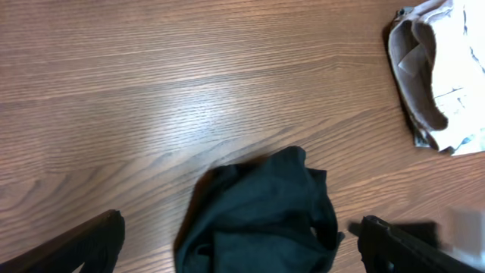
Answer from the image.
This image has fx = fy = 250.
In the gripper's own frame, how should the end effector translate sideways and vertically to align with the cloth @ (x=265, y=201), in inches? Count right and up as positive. [1.1, -5.6]
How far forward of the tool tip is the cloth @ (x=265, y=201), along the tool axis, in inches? 7.0
